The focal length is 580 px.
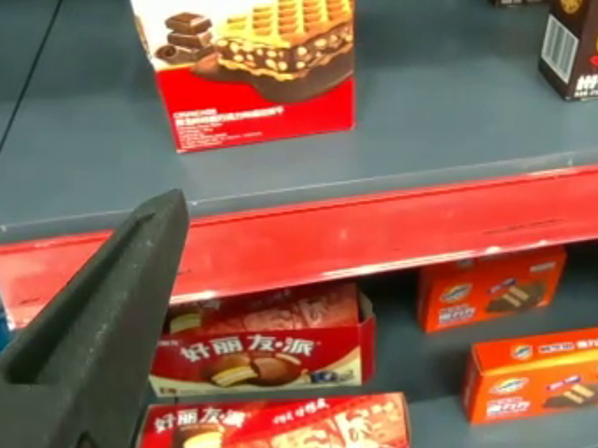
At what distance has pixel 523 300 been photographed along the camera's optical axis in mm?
668

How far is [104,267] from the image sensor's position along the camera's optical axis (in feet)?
0.33

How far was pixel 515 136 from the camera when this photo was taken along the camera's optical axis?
299mm

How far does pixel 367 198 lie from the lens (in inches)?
11.02

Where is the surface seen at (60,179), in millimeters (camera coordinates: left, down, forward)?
(121, -23, 309)

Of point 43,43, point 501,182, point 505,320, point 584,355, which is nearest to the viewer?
point 501,182

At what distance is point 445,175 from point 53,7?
33.7cm

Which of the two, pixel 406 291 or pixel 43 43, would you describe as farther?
pixel 406 291

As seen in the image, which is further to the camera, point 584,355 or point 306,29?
point 584,355

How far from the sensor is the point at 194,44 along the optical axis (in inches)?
11.43

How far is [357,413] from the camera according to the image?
1.627 feet

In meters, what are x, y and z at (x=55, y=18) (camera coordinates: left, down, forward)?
(0.177, -0.150, 0.442)

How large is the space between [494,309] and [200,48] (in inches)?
20.13

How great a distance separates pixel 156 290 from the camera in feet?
0.35

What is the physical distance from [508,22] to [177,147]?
258 mm

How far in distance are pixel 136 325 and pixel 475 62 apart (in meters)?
0.32

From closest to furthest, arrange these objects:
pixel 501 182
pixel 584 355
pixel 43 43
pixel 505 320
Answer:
pixel 501 182
pixel 43 43
pixel 584 355
pixel 505 320

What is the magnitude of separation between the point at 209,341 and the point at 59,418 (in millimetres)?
532

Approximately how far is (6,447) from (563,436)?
2.027 ft

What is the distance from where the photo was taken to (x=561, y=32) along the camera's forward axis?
1.030 ft

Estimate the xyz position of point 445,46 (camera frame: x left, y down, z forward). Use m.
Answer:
(-0.100, -0.121, 0.382)

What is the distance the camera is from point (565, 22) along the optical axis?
30.8 centimetres
